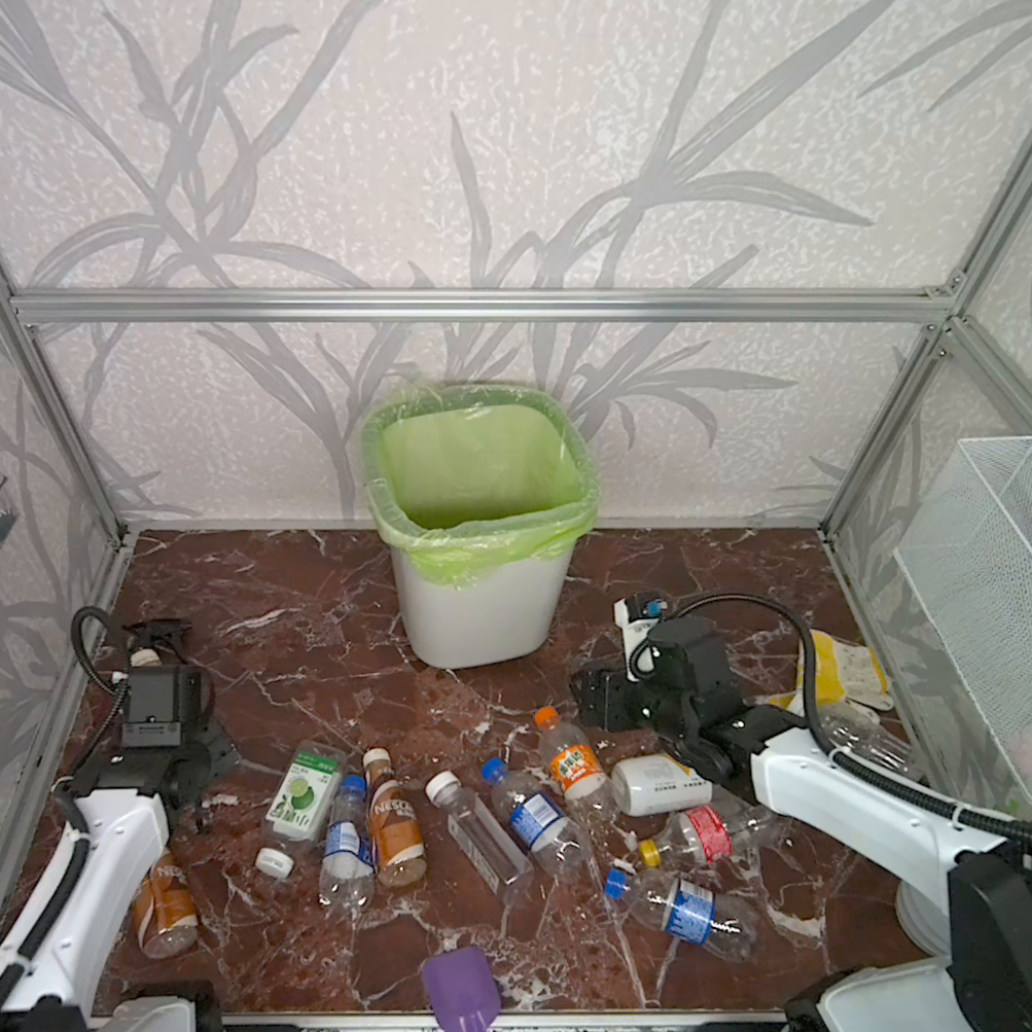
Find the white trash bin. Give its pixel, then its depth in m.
(489, 619), 1.035 m
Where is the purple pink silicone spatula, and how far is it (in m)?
(463, 986), 0.793 m
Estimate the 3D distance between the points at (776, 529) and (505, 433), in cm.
53.8
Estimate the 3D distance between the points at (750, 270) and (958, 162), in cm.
23.4
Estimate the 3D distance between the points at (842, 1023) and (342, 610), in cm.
77.4
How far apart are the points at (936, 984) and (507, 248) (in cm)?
85.2
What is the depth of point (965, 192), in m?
0.885
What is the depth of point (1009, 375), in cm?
89.2
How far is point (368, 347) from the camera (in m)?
1.043
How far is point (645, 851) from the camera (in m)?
0.875
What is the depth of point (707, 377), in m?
1.078
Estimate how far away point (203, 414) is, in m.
1.123
